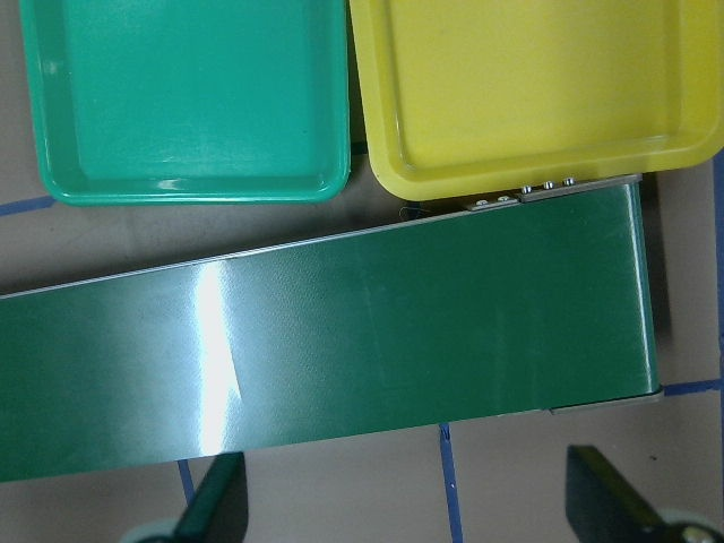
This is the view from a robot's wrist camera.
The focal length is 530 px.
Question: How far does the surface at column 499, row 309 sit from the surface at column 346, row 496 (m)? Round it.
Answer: 0.24 metres

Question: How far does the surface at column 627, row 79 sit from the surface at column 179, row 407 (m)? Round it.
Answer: 0.42 metres

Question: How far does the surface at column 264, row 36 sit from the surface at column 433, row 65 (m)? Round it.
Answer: 0.14 metres

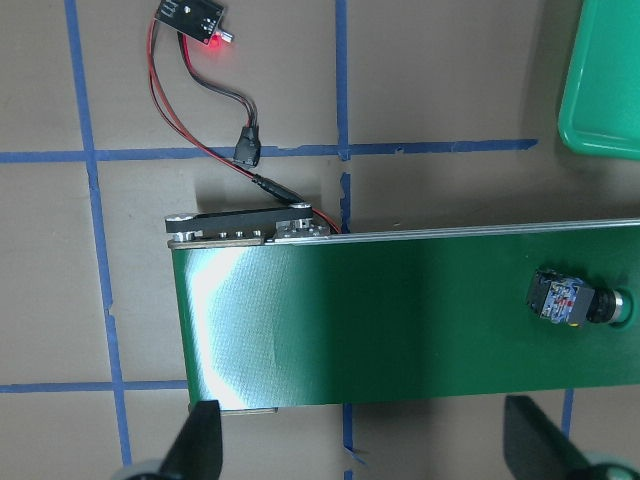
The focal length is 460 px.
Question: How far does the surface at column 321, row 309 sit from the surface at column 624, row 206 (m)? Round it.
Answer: 0.32 metres

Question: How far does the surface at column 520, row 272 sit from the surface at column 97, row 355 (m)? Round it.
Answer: 0.42 metres

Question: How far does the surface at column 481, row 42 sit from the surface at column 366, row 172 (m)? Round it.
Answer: 0.16 metres

